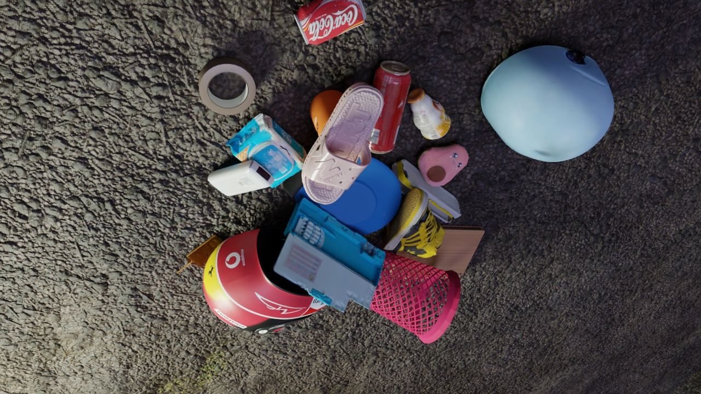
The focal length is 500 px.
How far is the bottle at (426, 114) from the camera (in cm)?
97.6
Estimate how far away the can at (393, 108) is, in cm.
94.3
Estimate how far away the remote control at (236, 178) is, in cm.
94.1
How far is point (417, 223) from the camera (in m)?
1.042
